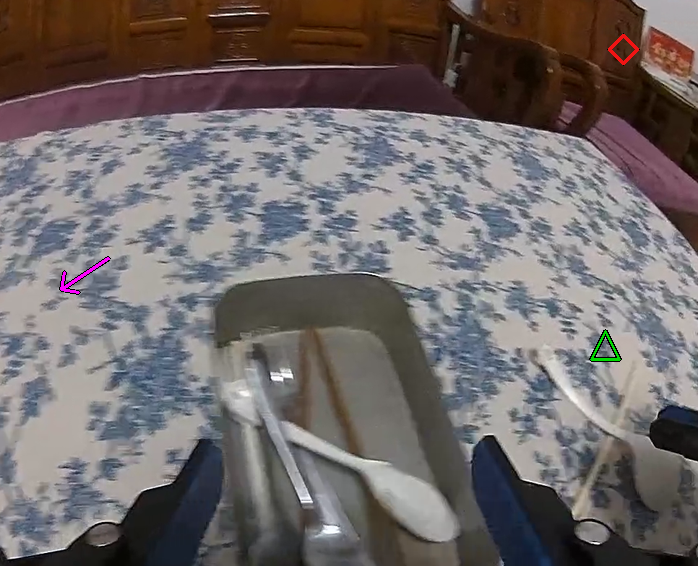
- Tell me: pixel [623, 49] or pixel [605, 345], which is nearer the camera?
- Pixel [605, 345] is closest.
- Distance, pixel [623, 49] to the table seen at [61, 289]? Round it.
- approx 178 cm
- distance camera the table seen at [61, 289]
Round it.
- Estimated at 32 cm.
